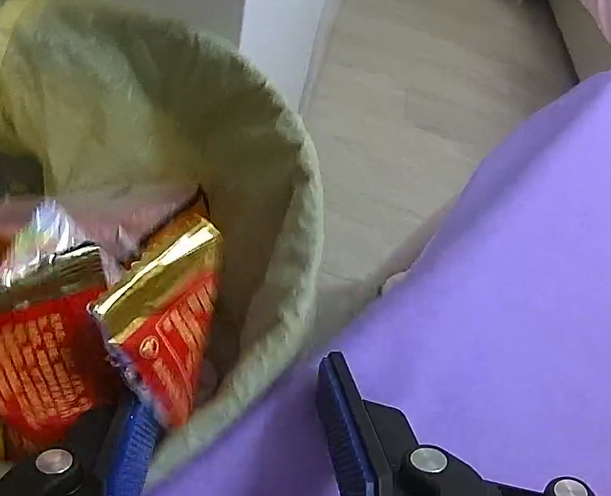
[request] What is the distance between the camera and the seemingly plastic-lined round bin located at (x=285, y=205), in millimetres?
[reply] ~165 millimetres
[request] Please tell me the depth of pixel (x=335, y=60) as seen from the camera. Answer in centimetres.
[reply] ~102.3 centimetres
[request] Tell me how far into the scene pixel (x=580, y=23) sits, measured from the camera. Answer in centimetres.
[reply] ~114.5 centimetres
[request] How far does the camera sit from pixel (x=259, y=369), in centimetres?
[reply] ~12.4 centimetres
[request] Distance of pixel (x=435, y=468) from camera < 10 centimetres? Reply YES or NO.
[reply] YES
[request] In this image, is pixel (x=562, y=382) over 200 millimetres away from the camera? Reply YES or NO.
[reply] NO
